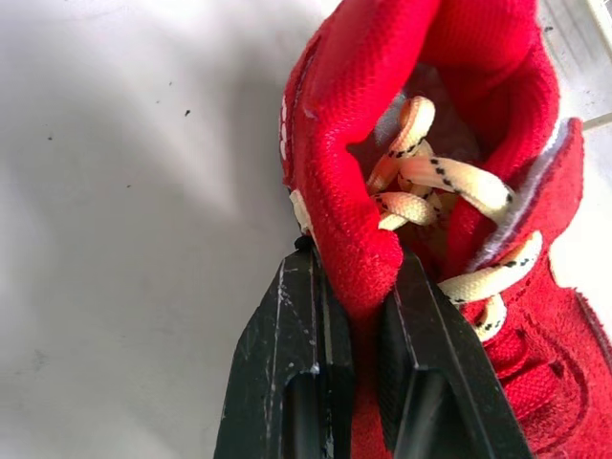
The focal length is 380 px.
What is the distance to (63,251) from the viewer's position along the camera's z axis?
0.085 metres

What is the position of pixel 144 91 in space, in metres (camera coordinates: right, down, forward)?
(-0.042, -0.034, 0.096)

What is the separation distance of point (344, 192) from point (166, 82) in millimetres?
62

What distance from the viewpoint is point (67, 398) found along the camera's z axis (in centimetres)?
8.1

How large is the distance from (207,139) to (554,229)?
8.3cm

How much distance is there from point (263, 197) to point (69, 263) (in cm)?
4.8

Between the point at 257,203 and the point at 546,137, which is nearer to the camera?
the point at 546,137

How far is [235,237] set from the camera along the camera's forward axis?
3.81 inches

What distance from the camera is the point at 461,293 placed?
7.3 cm

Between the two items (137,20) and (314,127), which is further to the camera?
(137,20)

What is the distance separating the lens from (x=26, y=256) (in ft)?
0.268

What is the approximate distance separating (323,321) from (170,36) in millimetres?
85

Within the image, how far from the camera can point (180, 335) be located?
9.0 cm

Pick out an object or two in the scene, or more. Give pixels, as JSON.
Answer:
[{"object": "cream laces", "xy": [449, 181]}]

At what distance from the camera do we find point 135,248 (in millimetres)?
90

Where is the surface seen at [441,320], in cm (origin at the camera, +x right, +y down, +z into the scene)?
(2.2, 1.6, 6.2)

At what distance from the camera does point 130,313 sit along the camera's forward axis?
0.289 ft

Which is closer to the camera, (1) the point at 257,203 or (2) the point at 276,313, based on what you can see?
(2) the point at 276,313
